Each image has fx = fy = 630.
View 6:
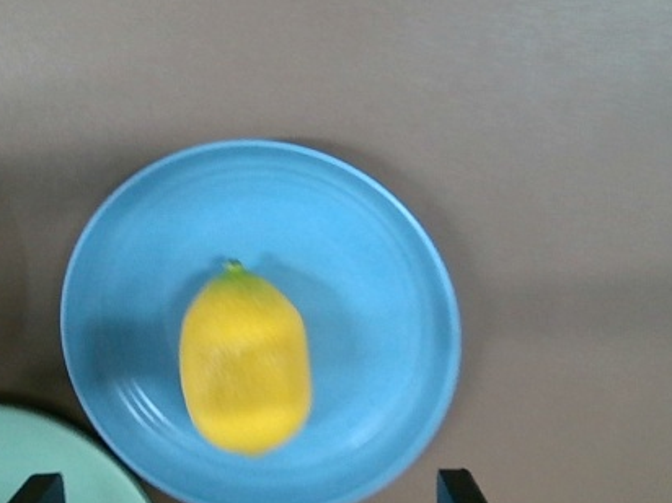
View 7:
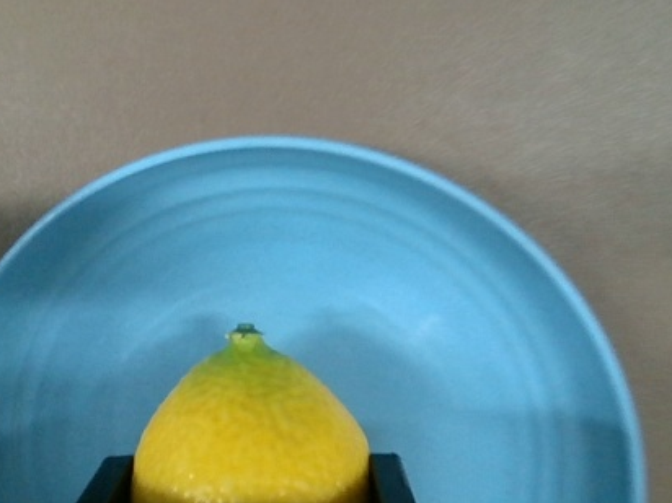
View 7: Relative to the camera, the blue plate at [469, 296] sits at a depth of 17.6 cm.
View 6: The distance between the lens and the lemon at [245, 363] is 27.6 cm.
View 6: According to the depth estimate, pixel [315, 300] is 32.0 cm from the camera.
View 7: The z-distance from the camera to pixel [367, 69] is 18.3 cm.
